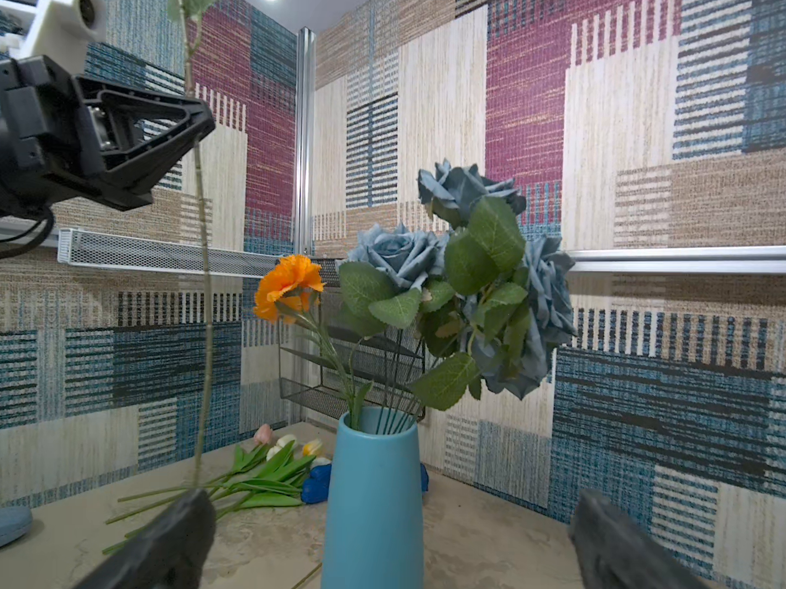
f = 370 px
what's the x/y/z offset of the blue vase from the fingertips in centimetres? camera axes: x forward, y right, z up (20.1, -1.3, -11.9)
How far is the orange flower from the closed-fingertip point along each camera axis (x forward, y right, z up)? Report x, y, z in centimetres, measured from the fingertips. (28.1, -9.5, 7.6)
